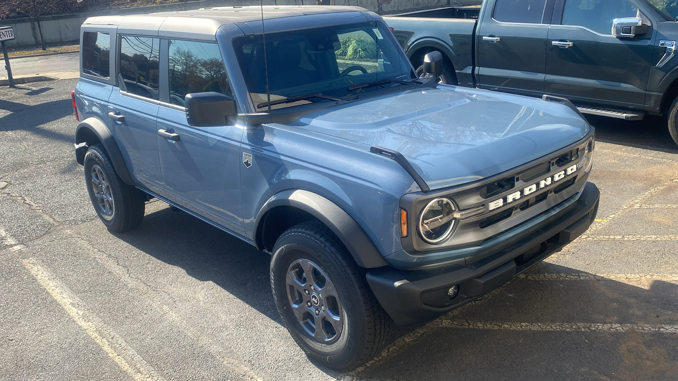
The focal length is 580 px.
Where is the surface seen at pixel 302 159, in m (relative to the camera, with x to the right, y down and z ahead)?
(-0.20, -0.17, 3.14)

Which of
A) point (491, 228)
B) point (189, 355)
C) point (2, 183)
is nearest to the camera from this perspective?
point (491, 228)

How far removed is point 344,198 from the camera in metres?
2.90

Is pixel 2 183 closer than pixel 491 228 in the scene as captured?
No

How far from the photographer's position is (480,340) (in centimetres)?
346

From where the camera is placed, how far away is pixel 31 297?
14.2 feet

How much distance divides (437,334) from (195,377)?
1.47 metres

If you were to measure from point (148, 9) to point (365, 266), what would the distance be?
26.5 m

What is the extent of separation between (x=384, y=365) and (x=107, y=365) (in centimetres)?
167

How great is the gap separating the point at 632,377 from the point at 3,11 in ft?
95.4

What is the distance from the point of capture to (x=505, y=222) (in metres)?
2.99

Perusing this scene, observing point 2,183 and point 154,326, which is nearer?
point 154,326

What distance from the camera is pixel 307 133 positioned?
329 cm

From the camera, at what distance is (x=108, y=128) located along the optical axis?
491cm

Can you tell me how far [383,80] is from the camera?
4.24 m

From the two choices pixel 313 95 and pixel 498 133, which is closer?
pixel 498 133

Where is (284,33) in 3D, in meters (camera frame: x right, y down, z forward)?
(-0.37, -1.06, 3.89)

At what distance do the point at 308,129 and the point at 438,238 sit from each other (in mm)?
1056

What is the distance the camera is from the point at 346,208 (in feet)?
9.53

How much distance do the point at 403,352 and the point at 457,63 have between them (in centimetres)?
564

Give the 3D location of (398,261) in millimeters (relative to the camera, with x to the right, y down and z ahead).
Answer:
(290, 344, 2793)

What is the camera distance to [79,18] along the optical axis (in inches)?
1020

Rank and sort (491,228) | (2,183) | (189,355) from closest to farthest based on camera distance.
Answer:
(491,228) < (189,355) < (2,183)
